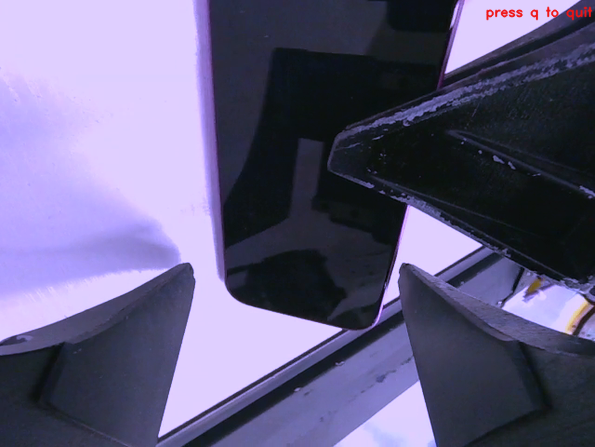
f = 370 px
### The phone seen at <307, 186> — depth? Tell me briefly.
Its depth is about 0.126 m.

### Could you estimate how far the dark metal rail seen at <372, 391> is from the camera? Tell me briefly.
Close to 0.339 m.

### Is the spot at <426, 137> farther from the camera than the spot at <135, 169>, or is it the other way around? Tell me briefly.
Farther: the spot at <135, 169>

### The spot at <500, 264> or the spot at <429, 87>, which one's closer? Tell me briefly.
Going with the spot at <429, 87>.

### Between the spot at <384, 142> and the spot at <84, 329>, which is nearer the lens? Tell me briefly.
Going with the spot at <84, 329>.

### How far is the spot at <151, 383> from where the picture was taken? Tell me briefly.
It's about 0.103 m away.

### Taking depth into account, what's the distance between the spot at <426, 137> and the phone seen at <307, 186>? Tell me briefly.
Around 0.042 m, point to point.

